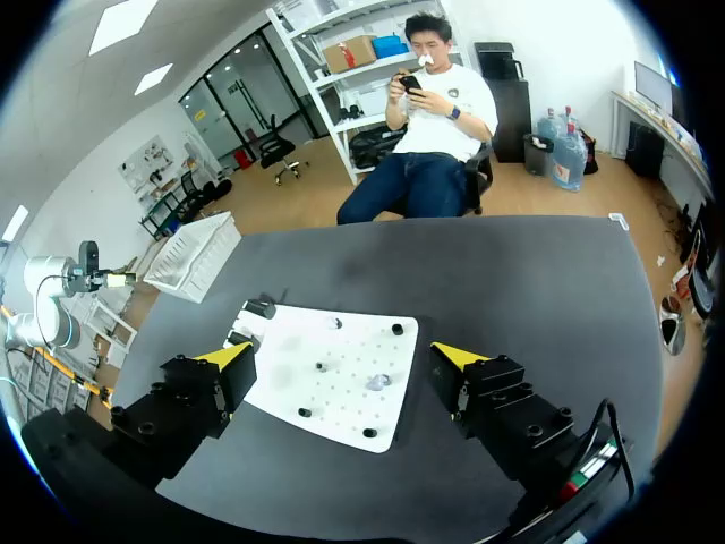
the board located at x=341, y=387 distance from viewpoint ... 25 centimeters
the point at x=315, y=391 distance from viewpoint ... 25 centimeters
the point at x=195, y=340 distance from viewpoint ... 40 centimeters
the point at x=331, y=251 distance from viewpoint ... 42 centimeters
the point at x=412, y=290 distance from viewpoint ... 31 centimeters
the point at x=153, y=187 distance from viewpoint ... 288 centimeters
